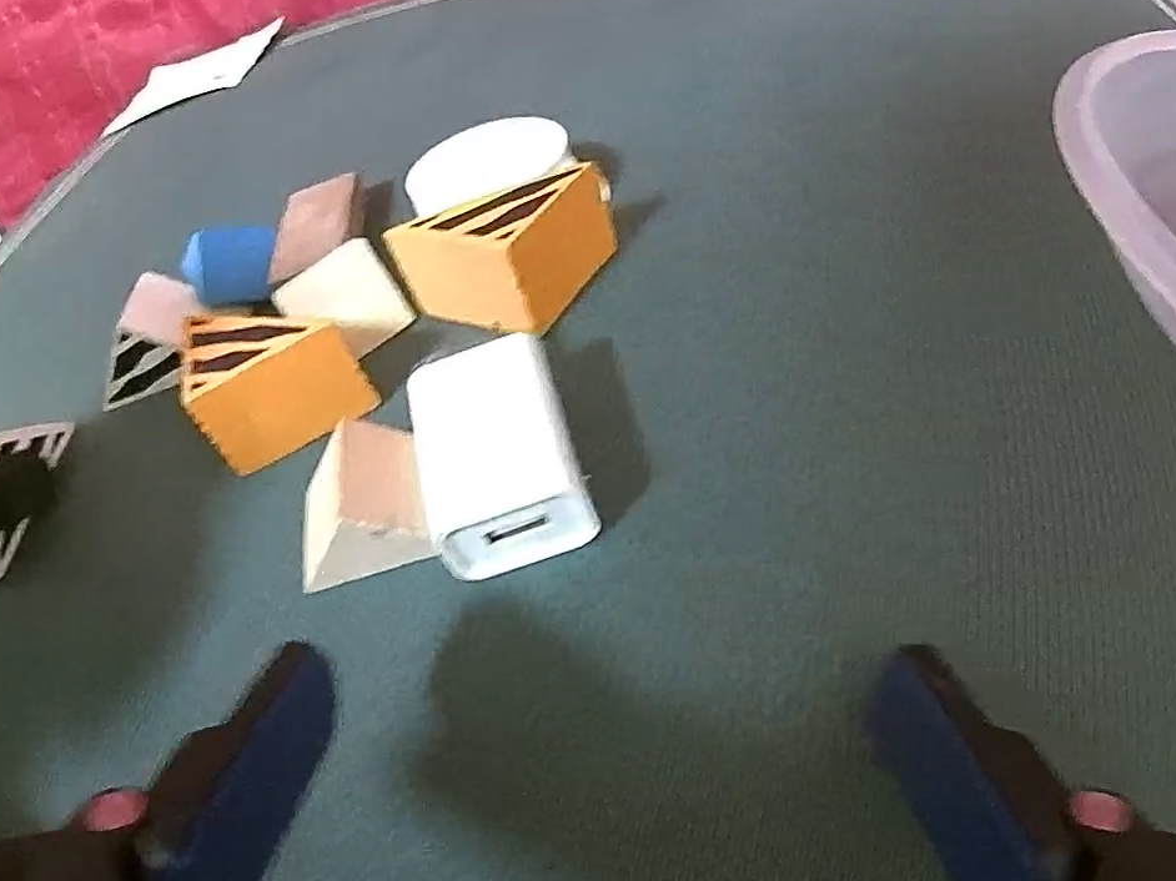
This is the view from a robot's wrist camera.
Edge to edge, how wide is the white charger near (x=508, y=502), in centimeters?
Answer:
3.0 centimeters
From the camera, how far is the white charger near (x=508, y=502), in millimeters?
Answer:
138 millimeters
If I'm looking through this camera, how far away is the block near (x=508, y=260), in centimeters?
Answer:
17.6 centimeters
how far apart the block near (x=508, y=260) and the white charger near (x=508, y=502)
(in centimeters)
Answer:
6.5 centimeters
